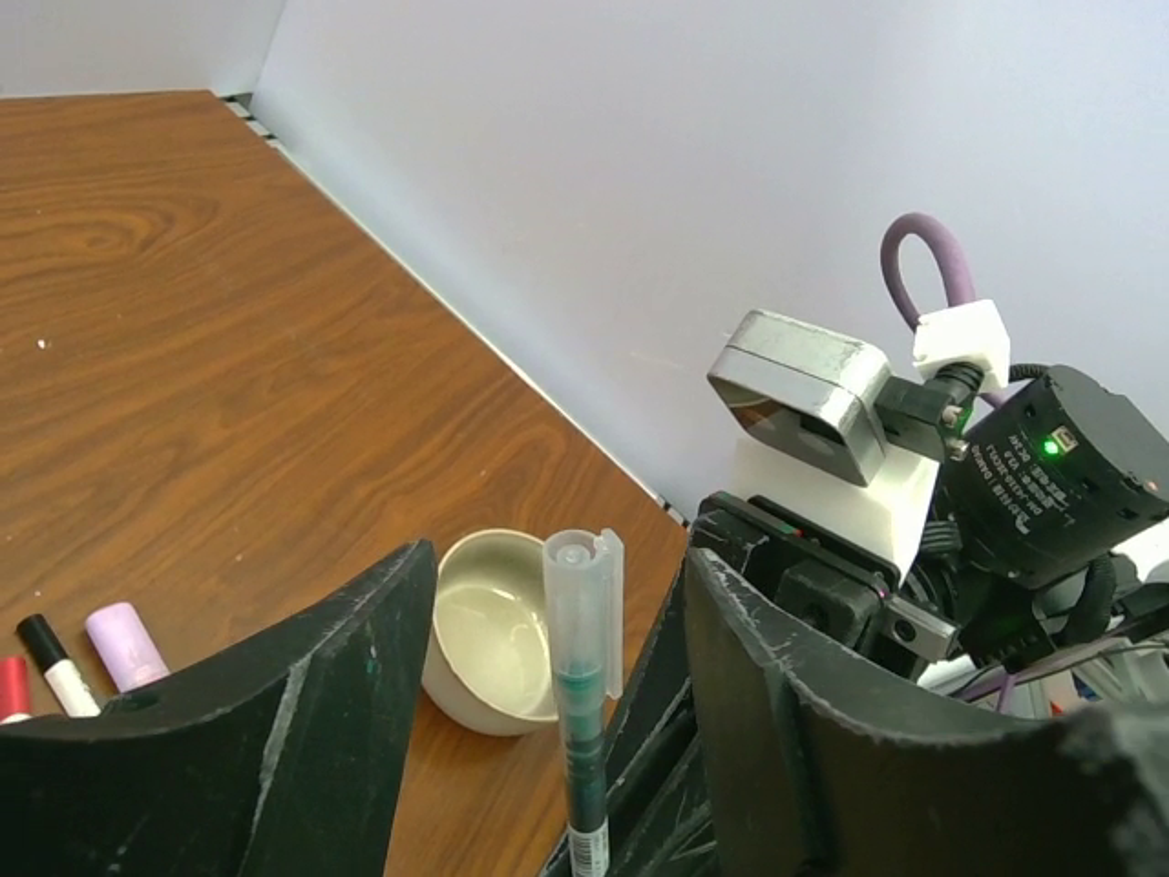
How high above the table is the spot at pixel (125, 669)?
approximately 1.6 centimetres
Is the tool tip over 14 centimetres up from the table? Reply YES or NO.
YES
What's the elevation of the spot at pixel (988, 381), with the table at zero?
approximately 40.9 centimetres
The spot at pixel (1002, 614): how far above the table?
approximately 33.7 centimetres
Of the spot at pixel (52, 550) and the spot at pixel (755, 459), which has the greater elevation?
the spot at pixel (755, 459)
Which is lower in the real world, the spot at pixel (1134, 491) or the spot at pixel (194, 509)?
the spot at pixel (194, 509)
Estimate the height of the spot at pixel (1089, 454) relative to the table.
approximately 40.7 centimetres
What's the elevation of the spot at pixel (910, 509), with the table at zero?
approximately 37.3 centimetres
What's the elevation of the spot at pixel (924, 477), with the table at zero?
approximately 38.0 centimetres
